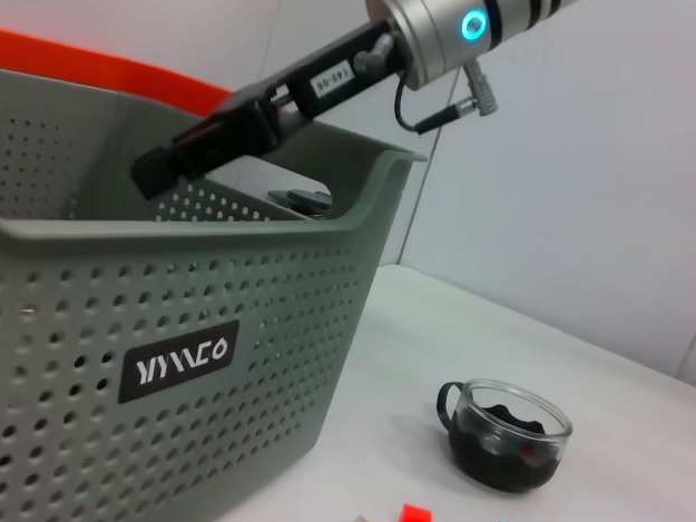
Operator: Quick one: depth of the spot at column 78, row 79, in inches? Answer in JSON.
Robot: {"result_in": 18.0}
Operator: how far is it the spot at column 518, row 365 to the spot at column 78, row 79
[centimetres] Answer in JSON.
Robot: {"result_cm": 48.9}
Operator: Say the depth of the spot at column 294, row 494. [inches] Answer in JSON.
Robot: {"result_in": 14.8}
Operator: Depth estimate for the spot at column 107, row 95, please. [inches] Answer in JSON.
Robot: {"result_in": 18.7}
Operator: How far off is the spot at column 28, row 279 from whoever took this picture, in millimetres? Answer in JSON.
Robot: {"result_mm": 194}
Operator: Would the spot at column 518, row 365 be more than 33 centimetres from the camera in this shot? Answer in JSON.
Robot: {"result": true}
